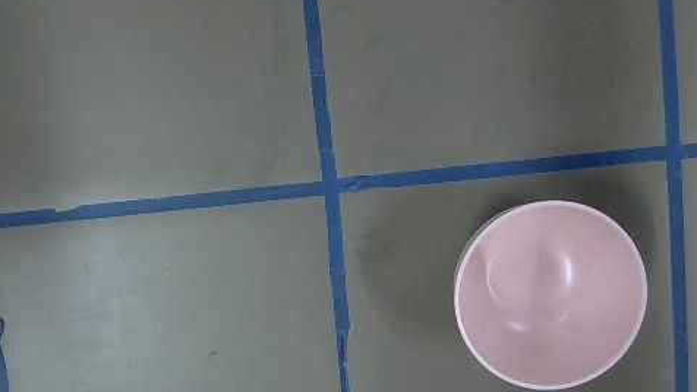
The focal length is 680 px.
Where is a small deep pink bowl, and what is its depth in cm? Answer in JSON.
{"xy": [551, 278], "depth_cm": 47.3}
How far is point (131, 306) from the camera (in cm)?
47.4
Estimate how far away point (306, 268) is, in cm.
47.3
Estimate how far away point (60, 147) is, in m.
0.465
